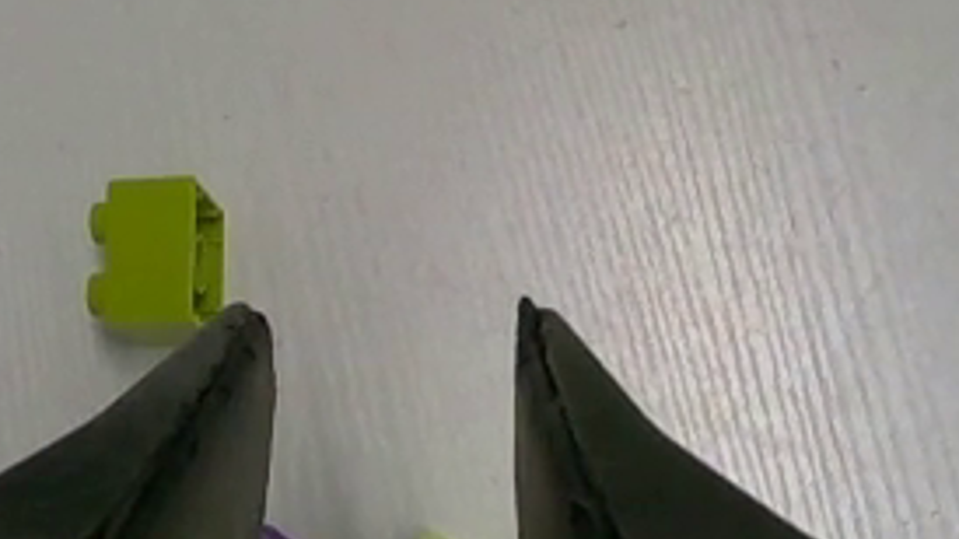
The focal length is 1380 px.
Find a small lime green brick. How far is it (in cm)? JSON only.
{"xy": [155, 229], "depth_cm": 29.3}
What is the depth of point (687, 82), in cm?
32.6
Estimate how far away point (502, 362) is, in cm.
31.0
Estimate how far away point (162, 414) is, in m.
0.112
